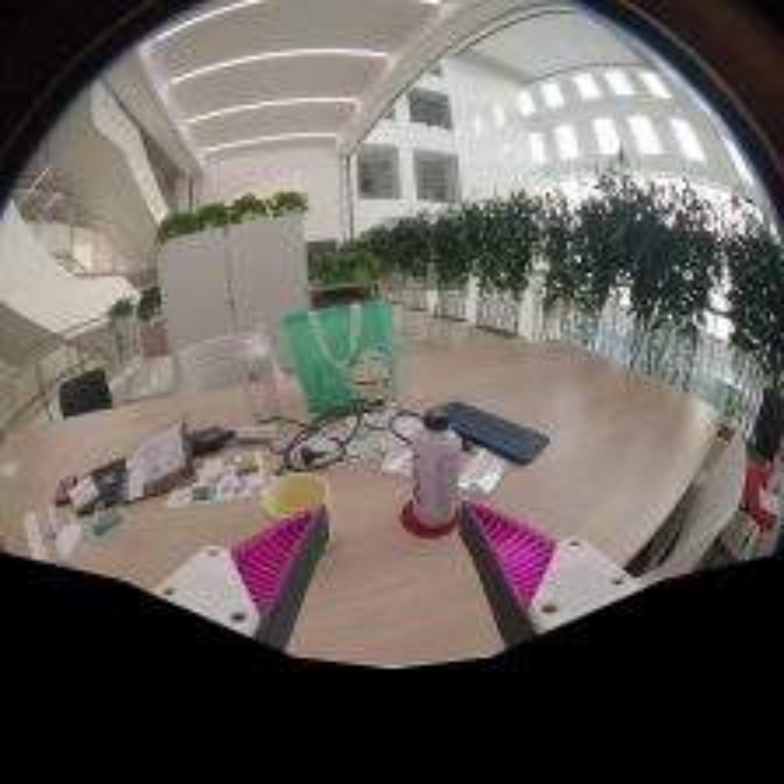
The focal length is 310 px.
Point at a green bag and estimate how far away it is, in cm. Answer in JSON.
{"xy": [344, 358], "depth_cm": 73.2}
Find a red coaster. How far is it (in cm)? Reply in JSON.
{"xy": [407, 516], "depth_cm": 43.3}
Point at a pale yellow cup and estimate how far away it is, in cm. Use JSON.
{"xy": [285, 495], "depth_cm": 39.6}
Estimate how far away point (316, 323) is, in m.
0.69
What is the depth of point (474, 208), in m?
2.87
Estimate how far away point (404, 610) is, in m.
0.28
